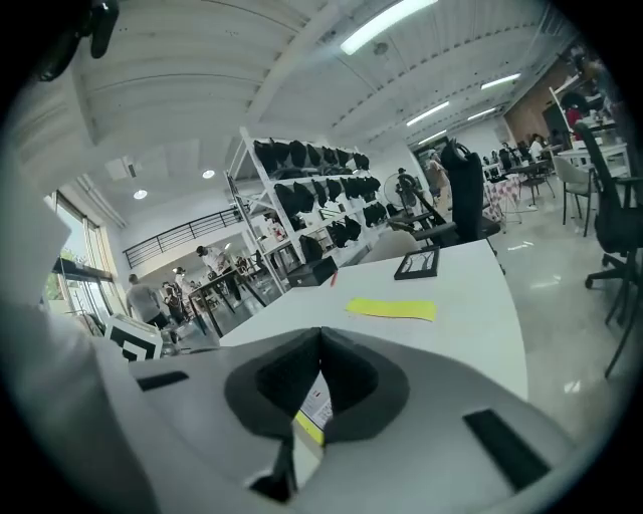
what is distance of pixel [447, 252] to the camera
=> around 14.1 inches
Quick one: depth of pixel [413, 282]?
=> around 12.9 inches
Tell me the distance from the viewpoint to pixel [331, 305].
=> around 16.6 inches
